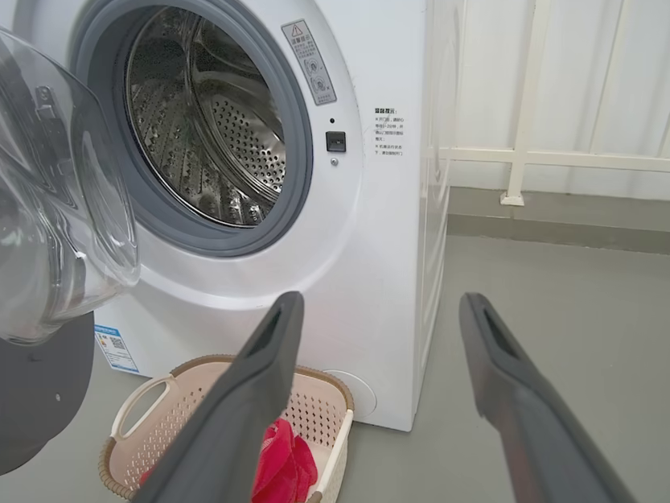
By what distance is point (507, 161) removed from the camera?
110.0cm

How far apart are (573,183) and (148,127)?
1.198 meters

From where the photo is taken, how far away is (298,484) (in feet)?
1.661

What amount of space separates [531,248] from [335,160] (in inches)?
33.74

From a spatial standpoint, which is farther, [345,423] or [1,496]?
[1,496]

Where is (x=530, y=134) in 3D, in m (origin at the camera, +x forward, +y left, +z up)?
(1.041, -0.533, 0.320)

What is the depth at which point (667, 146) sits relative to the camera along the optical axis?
993 millimetres

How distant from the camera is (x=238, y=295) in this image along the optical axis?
0.583m

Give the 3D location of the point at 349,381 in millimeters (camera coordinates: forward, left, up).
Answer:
(570, -19, -184)

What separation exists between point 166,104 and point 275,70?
383 mm

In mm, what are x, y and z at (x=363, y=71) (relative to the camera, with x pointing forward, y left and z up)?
(359, -25, 166)

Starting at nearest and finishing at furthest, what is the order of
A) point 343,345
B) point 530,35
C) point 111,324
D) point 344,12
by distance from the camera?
point 344,12
point 343,345
point 111,324
point 530,35

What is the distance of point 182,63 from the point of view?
0.691 meters

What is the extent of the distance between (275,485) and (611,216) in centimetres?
114.1

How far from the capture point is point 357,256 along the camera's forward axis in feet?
1.515

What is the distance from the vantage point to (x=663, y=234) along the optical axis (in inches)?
39.35

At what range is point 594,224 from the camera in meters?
1.068

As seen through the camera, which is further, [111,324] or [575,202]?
[575,202]

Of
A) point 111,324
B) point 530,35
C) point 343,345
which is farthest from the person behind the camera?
point 530,35

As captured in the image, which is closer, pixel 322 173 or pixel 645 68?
pixel 322 173

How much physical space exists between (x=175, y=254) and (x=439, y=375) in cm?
47.8

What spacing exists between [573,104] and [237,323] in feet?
3.482

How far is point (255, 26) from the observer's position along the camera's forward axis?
1.279ft
